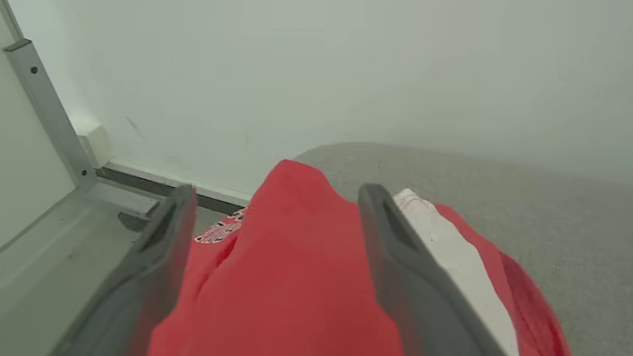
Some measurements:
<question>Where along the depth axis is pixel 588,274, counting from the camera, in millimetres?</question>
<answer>278mm</answer>
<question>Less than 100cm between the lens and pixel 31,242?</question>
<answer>yes</answer>
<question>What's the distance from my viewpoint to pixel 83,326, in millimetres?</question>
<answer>62mm</answer>
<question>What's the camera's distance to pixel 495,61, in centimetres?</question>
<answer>48.0cm</answer>
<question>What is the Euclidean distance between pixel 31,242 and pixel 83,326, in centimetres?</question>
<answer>85.8cm</answer>
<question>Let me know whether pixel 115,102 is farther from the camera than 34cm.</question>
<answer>yes</answer>
